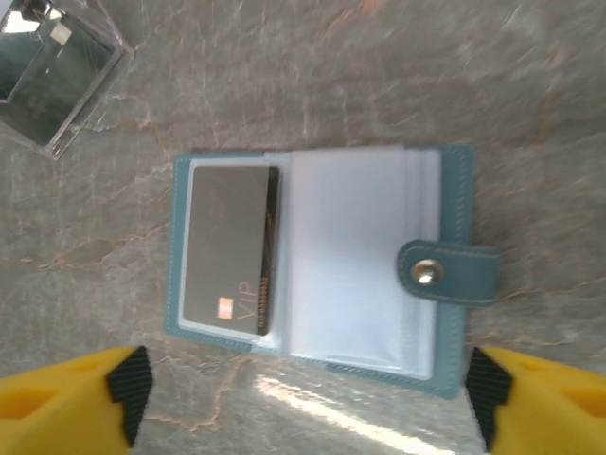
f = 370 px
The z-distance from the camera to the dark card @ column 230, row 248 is 0.194 metres.
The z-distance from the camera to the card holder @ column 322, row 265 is 0.171 metres.
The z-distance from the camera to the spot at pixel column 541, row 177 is 0.144 metres.
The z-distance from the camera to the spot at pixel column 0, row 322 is 0.299 metres.
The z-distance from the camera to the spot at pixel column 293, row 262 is 0.178 metres.
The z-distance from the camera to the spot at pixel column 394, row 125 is 0.169 metres.
